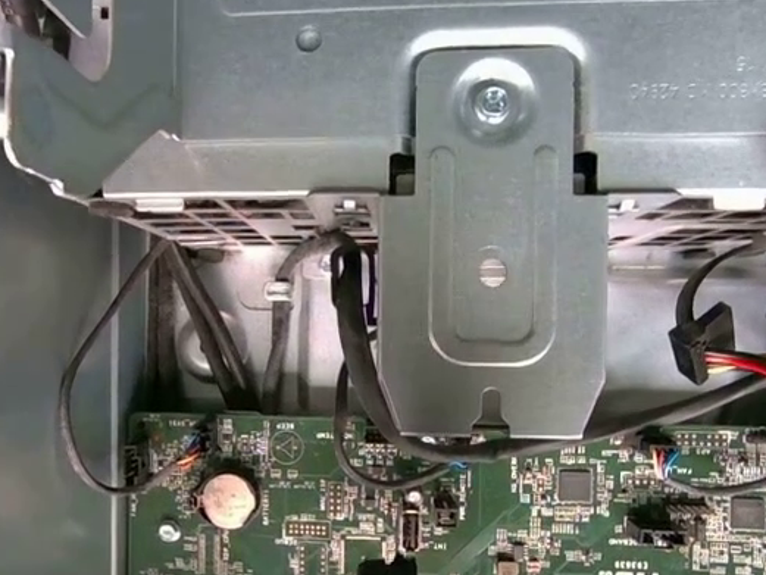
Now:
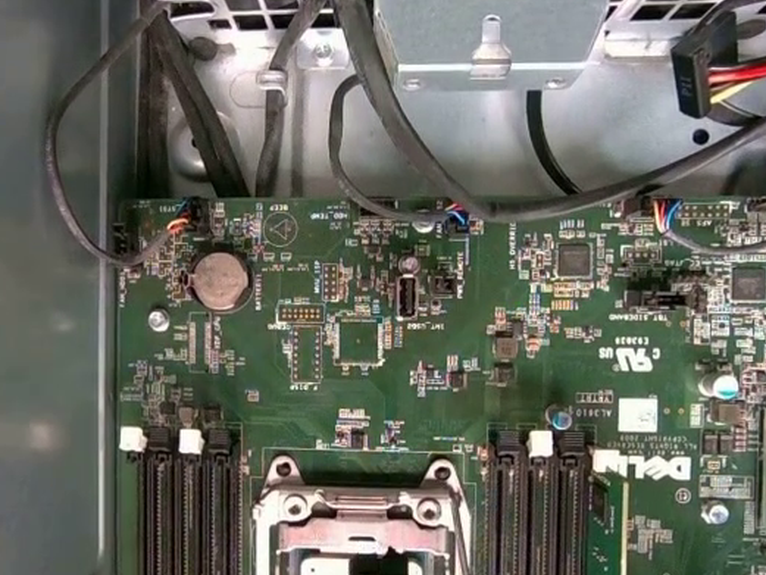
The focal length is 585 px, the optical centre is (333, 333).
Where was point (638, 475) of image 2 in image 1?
out of view
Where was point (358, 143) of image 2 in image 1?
hidden
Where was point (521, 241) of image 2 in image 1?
[522, 466]
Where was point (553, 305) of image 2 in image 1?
[554, 528]
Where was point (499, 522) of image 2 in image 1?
out of view
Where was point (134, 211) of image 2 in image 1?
[144, 424]
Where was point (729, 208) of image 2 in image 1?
[728, 437]
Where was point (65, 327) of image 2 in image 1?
[79, 565]
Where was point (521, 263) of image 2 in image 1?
[522, 487]
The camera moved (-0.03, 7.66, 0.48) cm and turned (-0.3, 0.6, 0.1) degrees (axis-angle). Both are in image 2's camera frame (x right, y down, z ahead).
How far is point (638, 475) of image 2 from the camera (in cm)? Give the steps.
Match in image 1: out of view, so can't triangulate
Depth by eye ~ 19.8 cm
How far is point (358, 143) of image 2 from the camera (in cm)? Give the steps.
Match in image 1: hidden, so can't triangulate
Depth by eye ~ 21.8 cm
